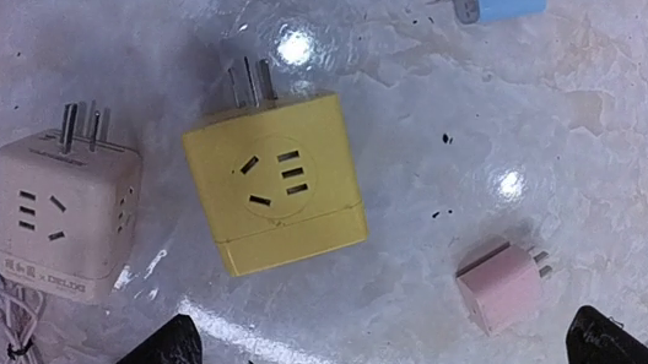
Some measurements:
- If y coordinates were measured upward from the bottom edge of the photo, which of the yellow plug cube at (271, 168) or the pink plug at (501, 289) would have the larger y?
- The yellow plug cube
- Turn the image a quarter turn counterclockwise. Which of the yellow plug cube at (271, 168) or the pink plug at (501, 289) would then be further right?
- The pink plug
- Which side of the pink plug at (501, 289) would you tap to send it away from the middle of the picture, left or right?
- Left
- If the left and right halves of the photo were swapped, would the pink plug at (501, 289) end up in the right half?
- No
